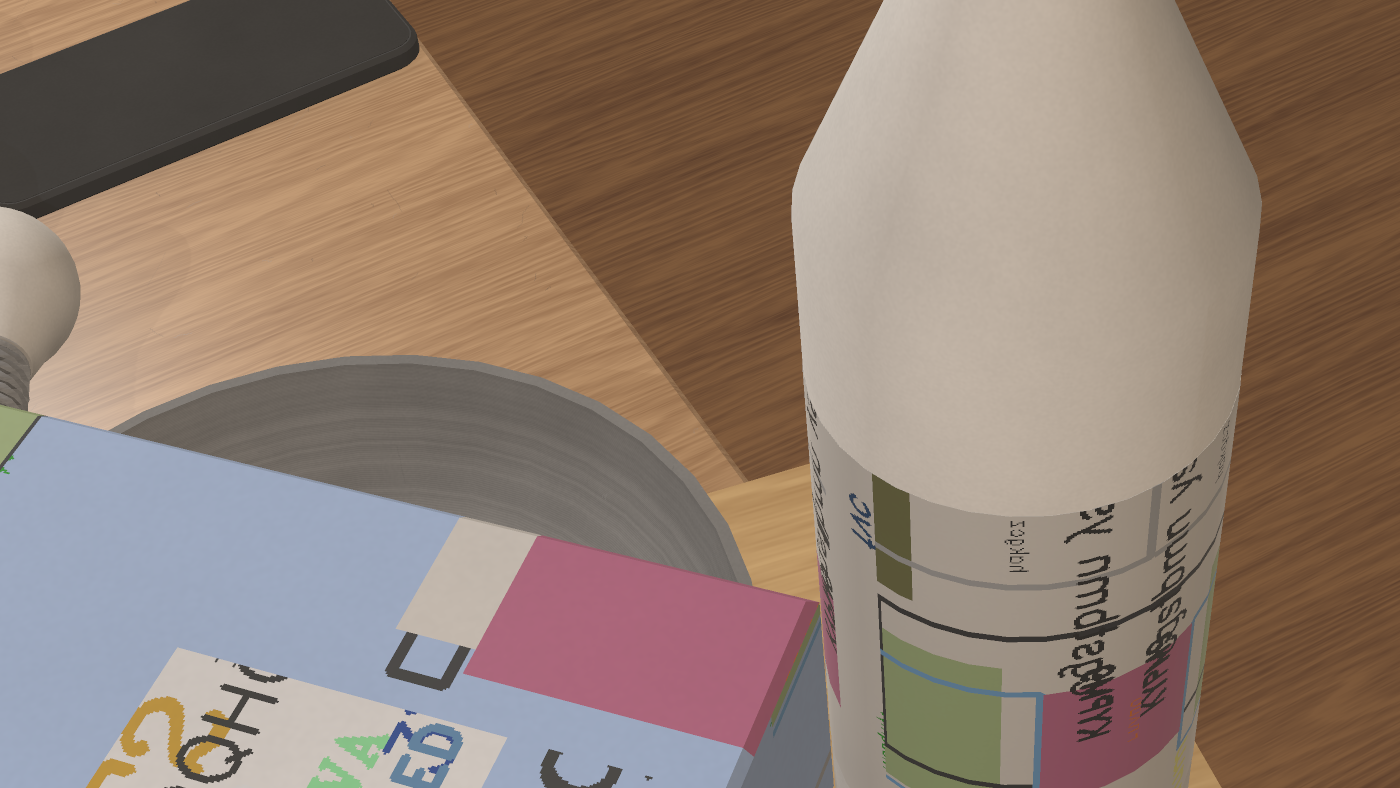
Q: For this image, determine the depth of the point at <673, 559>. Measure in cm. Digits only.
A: 51.2
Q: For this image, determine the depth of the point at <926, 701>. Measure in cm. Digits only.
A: 40.6
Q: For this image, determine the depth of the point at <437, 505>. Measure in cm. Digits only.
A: 54.8
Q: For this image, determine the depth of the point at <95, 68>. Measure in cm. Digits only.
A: 71.0
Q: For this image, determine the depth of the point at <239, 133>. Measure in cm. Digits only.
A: 69.1
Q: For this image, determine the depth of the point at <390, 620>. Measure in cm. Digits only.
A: 17.1
